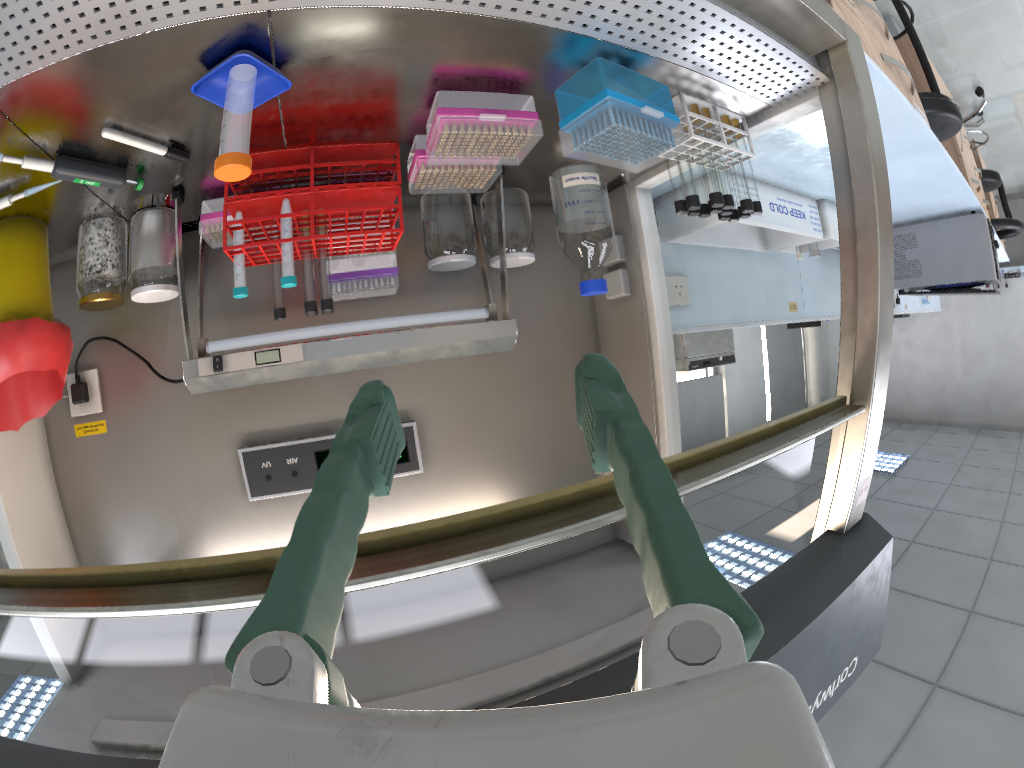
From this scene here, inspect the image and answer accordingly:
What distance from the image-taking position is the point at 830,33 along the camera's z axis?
0.300 meters

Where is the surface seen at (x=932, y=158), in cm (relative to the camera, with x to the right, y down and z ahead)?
(103.6, -55.5, 62.1)

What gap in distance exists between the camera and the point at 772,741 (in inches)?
1.36

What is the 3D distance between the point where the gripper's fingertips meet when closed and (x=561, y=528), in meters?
0.112

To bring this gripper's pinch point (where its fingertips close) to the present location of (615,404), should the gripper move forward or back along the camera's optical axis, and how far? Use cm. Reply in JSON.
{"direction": "back", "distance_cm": 3.6}

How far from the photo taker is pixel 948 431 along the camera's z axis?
3377 millimetres

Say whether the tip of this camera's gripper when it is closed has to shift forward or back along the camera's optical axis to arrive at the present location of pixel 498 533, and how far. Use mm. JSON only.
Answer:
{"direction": "forward", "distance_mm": 75}

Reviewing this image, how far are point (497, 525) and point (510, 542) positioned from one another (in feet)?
0.093

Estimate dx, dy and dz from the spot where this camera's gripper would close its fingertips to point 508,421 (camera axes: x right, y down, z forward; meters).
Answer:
(0.003, 0.068, 0.718)

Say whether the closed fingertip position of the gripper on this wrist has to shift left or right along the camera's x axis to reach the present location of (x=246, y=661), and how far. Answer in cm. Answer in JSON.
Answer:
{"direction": "left", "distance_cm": 4.0}

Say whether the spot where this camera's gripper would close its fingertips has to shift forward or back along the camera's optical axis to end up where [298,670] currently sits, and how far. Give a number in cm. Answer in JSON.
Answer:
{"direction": "back", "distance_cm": 11.5}

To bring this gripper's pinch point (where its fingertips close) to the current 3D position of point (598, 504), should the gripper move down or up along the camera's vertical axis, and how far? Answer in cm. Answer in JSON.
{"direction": "down", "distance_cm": 7.0}

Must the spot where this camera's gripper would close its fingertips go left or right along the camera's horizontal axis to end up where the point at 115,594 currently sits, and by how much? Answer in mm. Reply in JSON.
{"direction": "left", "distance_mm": 220}

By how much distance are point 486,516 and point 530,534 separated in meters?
0.031

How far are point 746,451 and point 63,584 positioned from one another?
0.522 metres

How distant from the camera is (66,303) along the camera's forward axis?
1.752 feet

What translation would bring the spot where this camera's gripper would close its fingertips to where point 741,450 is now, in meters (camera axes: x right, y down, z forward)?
(0.208, 0.048, 0.165)

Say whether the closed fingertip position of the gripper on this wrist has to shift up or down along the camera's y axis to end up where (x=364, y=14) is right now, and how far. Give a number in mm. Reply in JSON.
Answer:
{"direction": "up", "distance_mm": 327}

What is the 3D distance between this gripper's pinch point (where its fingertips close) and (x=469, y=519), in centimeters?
10.9

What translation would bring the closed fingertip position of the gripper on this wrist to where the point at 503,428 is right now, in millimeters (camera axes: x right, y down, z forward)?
(-7, 82, 714)
